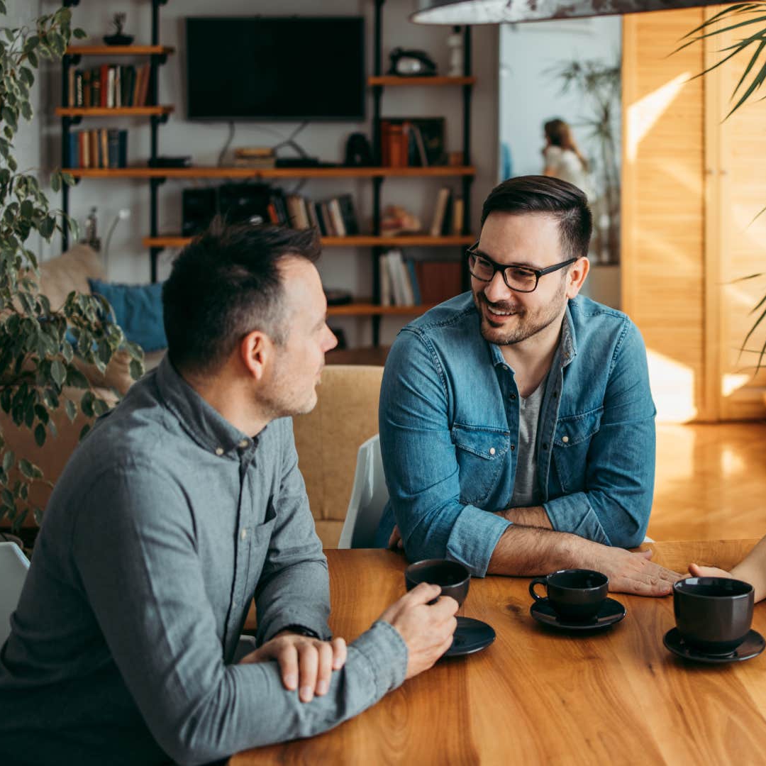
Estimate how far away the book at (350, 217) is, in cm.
683.6
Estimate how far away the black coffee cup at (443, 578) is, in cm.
137.9
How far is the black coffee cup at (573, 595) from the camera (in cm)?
135.4
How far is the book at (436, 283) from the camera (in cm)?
685.9
